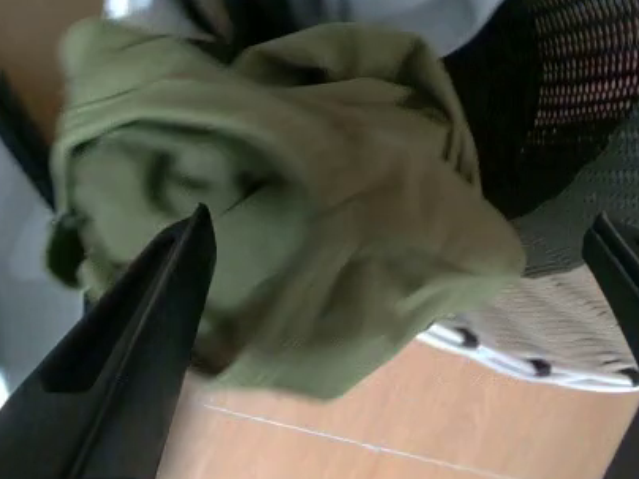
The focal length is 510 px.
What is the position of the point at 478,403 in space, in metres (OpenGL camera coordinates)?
(0.232, -0.239, -0.724)

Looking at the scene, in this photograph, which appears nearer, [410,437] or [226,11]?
[226,11]

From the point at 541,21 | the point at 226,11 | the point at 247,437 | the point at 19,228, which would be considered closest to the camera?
the point at 226,11

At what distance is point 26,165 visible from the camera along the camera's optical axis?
0.364m

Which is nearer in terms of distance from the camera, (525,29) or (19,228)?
(19,228)

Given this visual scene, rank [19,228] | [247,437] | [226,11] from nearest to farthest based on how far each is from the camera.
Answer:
[226,11]
[19,228]
[247,437]

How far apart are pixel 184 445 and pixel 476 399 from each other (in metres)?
0.406

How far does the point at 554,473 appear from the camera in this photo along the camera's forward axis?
773mm

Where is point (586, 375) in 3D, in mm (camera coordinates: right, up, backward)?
(115, -59, -211)

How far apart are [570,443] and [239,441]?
1.655 ft

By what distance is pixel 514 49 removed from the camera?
0.584 meters

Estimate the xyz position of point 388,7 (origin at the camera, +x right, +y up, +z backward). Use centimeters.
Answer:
(2.9, 9.7, -21.6)

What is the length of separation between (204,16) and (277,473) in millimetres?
647

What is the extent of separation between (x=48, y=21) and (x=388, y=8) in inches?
20.12

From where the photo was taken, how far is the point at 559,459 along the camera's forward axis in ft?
2.515

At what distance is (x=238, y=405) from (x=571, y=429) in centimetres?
50.7

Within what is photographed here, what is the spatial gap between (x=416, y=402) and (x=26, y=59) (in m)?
0.635

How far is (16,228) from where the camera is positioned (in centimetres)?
38.3

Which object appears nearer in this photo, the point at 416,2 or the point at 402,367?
the point at 416,2

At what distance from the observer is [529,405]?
2.411ft

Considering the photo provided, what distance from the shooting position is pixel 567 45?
55.9 centimetres

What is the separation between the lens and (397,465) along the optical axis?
730 mm

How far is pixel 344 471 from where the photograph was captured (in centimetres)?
72.1
